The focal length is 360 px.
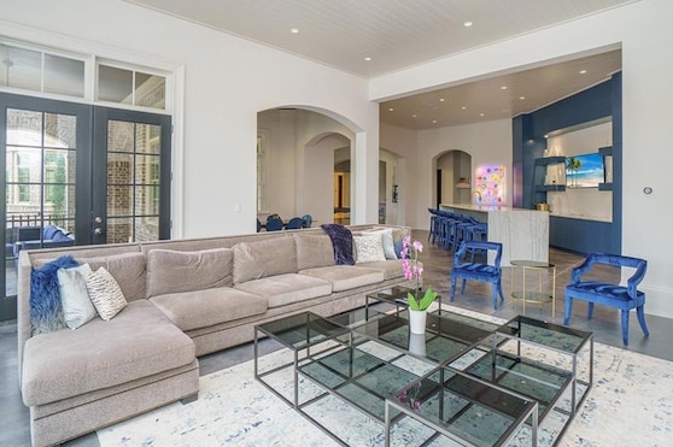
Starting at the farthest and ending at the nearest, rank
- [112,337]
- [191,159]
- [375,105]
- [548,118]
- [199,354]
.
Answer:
[548,118] > [375,105] > [191,159] > [199,354] > [112,337]

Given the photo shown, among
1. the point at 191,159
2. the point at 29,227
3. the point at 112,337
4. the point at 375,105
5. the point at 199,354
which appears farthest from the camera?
the point at 375,105

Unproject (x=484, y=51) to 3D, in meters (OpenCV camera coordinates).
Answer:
(2.38, -2.78, 5.70)

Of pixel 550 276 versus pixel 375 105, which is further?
pixel 375 105

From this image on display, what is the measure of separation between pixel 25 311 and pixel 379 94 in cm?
660

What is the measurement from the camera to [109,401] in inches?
83.6

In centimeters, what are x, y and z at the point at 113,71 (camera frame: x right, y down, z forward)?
(-283, -194, 453)

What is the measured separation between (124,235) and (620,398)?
5.24 metres

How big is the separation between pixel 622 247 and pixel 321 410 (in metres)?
4.50

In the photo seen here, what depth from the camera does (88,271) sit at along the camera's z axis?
9.19 ft

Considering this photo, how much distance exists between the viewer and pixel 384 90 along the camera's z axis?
7274 millimetres

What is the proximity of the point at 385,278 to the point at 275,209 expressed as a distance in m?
5.83

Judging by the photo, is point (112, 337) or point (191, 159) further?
point (191, 159)

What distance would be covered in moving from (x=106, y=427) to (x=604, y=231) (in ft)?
28.7

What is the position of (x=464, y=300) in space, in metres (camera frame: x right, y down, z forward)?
(1.70, 1.02, 4.82)

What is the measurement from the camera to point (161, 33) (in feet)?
15.5

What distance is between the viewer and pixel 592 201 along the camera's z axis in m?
8.63

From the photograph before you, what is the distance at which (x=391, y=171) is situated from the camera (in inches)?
579

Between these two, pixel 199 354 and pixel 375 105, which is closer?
pixel 199 354

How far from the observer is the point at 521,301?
15.7 feet

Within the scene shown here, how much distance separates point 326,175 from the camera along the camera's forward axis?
10674 mm

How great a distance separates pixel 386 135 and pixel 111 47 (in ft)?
30.4

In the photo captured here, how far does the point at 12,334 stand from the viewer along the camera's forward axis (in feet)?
11.9
